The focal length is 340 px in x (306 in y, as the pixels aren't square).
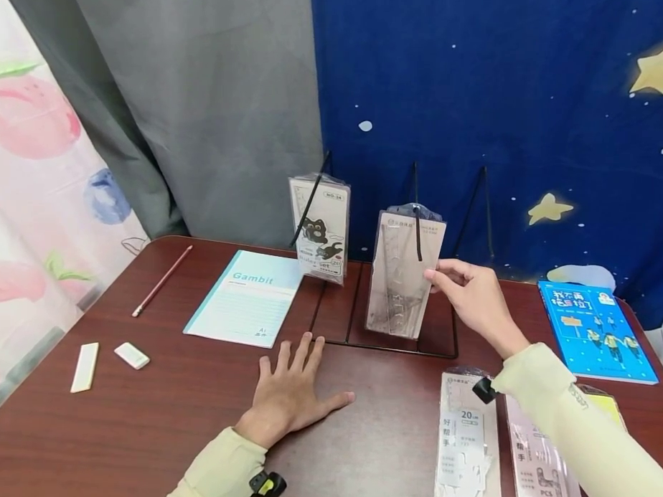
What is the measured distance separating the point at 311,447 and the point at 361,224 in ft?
1.229

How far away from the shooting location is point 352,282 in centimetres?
65.4

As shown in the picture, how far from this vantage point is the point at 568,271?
631mm

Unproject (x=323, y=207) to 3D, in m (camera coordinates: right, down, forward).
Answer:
(-0.011, -0.065, 0.495)

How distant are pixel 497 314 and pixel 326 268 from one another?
295mm

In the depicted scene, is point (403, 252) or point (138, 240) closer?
point (403, 252)

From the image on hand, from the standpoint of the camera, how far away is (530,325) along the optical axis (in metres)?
0.661

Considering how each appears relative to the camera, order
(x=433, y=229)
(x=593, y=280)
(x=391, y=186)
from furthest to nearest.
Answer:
(x=593, y=280)
(x=391, y=186)
(x=433, y=229)

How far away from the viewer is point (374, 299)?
1.636 ft

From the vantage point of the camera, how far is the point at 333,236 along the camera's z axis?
521 mm

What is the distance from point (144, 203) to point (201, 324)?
314 millimetres

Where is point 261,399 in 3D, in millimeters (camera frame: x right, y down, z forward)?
(-84, 205, 432)

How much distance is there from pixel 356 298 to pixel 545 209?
0.378m

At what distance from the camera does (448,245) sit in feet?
2.031

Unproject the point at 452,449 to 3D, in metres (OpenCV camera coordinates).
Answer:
(0.164, 0.305, 0.439)

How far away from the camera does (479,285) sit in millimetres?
394

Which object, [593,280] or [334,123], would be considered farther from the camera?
[593,280]

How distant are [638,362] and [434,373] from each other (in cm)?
36.7

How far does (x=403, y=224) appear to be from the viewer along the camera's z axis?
42.1 centimetres

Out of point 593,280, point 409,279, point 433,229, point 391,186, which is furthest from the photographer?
point 593,280

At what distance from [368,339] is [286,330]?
0.137m

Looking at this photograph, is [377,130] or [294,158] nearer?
[377,130]

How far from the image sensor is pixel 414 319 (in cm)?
49.3
